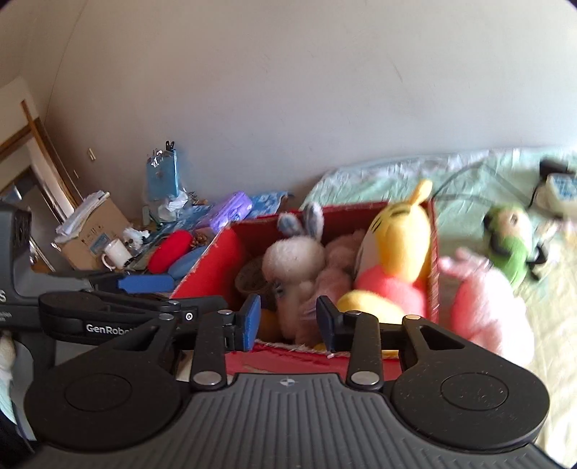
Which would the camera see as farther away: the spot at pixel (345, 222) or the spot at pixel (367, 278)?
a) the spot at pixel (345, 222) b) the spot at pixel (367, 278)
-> a
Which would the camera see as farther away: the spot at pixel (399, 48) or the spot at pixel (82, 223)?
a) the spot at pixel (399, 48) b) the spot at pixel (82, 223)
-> b
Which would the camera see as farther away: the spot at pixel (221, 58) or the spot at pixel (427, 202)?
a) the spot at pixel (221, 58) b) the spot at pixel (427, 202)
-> a
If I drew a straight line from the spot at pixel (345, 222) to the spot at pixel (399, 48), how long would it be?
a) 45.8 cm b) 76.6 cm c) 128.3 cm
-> a
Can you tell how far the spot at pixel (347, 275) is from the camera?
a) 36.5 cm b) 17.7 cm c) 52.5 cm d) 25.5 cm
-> d
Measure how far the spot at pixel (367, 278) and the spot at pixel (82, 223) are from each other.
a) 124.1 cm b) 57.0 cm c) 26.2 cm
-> a
